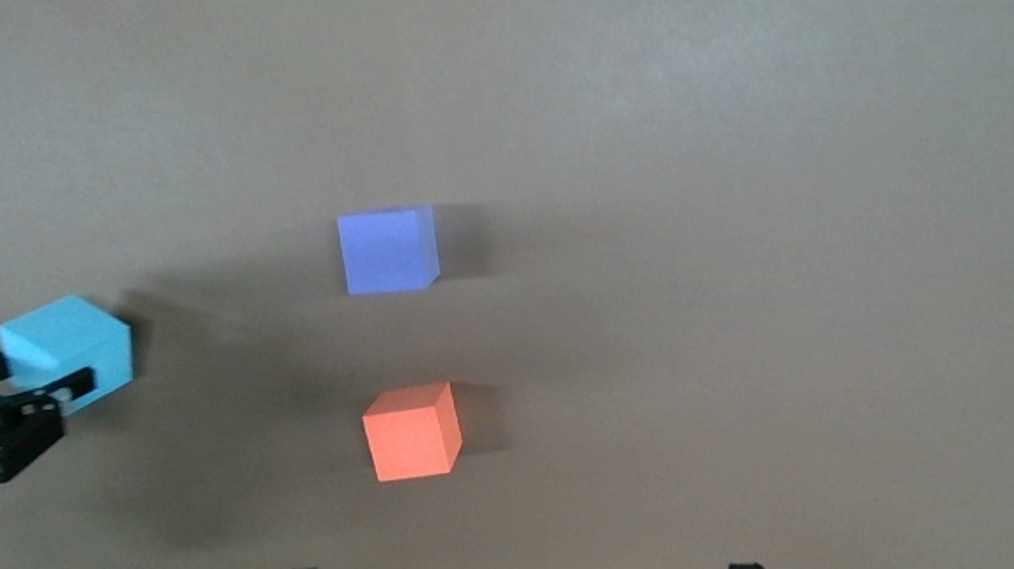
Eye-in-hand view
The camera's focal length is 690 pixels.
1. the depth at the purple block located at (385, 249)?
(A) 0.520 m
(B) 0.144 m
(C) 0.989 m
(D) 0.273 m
A
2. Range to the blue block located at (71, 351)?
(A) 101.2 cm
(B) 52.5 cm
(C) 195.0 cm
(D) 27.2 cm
B
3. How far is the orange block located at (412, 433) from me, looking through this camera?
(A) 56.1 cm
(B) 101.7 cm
A
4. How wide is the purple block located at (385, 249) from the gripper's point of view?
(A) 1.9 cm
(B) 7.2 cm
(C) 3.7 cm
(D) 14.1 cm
B
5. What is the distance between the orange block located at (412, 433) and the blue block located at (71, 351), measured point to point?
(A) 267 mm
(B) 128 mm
A
